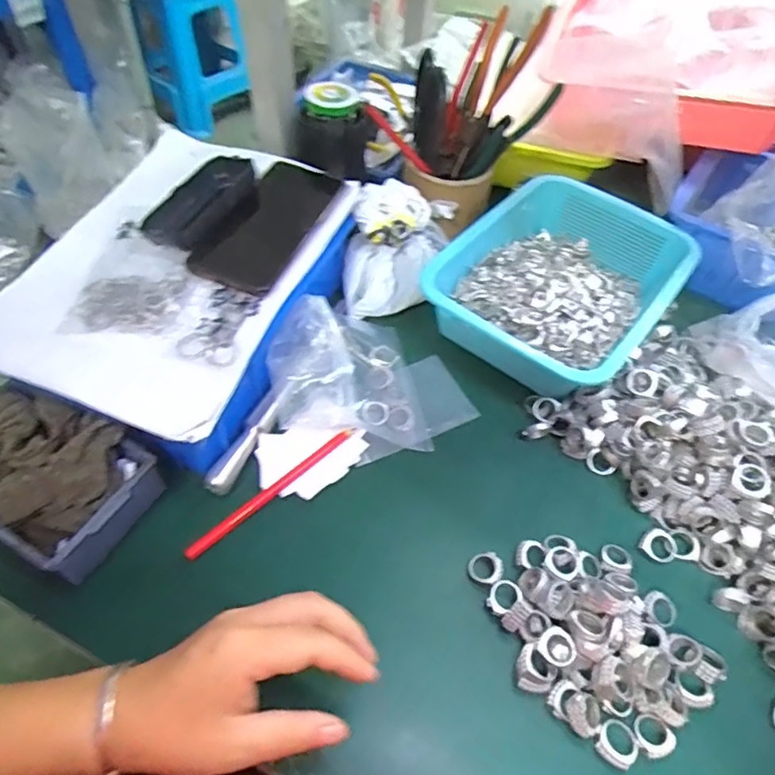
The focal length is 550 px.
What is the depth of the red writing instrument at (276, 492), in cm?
43.4
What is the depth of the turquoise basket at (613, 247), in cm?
55.3
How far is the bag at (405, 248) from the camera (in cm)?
54.7
